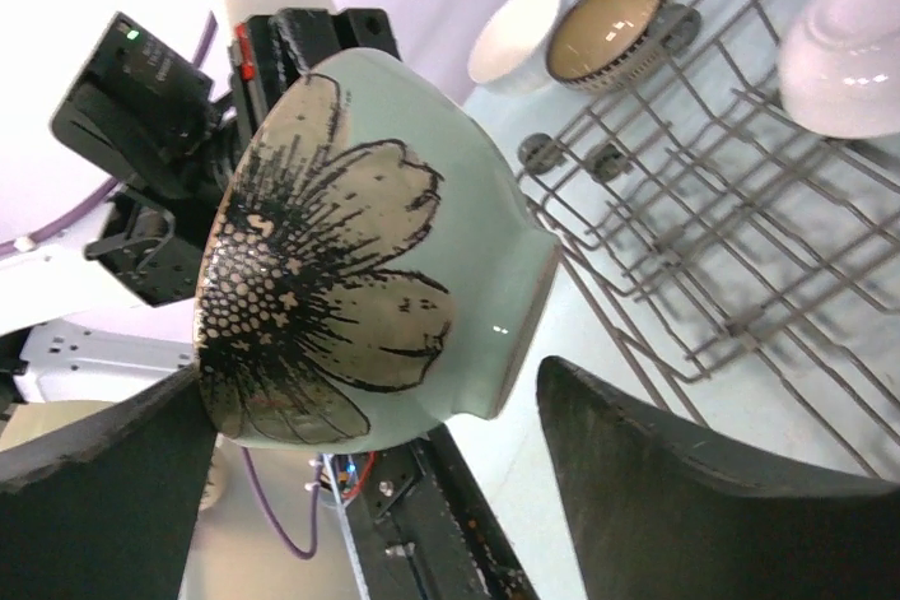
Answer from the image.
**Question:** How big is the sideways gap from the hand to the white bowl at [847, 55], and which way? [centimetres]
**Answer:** 25.8 centimetres to the right.

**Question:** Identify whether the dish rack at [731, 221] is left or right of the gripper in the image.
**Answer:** Right.

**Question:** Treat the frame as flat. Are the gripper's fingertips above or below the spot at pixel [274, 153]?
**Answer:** Below.

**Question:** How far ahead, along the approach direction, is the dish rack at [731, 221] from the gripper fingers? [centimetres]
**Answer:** 19.6 centimetres.

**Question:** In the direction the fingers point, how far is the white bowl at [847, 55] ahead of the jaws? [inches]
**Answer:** 8.4 inches.

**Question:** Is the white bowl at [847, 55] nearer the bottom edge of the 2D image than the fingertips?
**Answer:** No.

